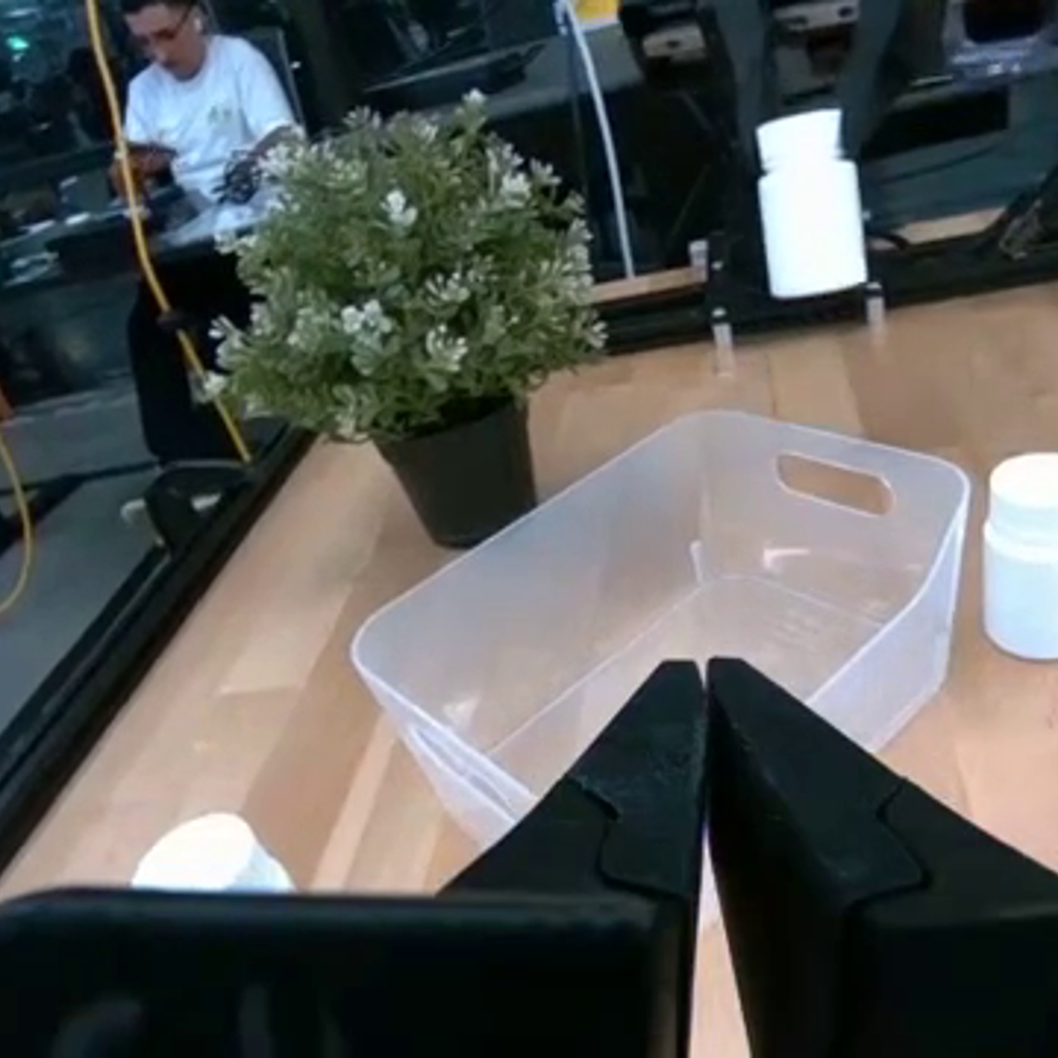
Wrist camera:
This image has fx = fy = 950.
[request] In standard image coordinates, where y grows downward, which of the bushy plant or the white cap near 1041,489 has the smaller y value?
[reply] the bushy plant
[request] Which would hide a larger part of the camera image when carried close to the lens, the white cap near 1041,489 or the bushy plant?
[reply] the bushy plant
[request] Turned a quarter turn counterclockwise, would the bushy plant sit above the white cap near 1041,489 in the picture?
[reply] no
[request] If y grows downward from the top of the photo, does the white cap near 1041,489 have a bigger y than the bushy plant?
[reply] yes
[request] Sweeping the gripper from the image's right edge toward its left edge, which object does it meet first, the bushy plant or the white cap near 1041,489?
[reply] the white cap
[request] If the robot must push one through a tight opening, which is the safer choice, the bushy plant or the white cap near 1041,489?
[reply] the white cap
